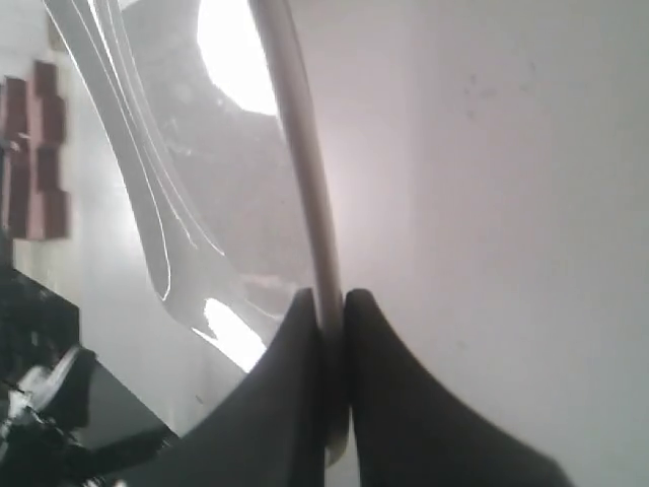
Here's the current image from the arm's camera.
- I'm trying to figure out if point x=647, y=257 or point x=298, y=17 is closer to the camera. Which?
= point x=647, y=257
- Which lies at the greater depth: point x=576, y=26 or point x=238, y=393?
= point x=576, y=26
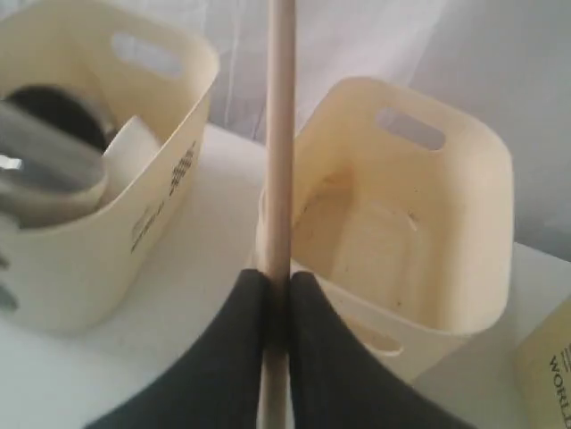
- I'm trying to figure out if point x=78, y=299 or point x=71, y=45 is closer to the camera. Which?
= point x=78, y=299
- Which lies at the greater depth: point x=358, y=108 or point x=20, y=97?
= point x=358, y=108
